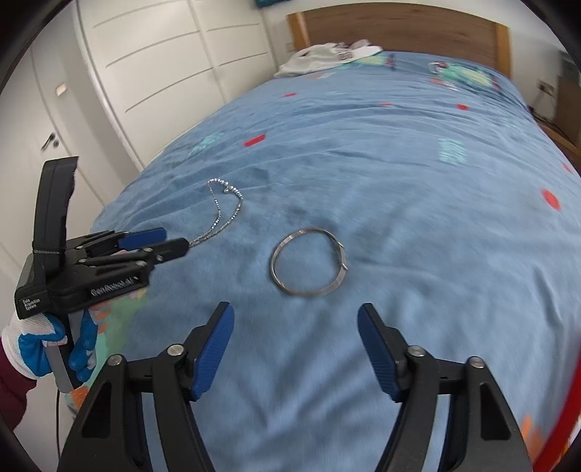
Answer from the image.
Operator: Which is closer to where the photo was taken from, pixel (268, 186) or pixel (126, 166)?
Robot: Pixel (268, 186)
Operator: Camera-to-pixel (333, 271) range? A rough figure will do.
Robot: 187 millimeters
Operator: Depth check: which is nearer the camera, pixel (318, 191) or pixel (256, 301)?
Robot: Pixel (256, 301)
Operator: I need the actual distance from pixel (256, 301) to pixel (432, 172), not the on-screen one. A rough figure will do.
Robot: 256 millimeters
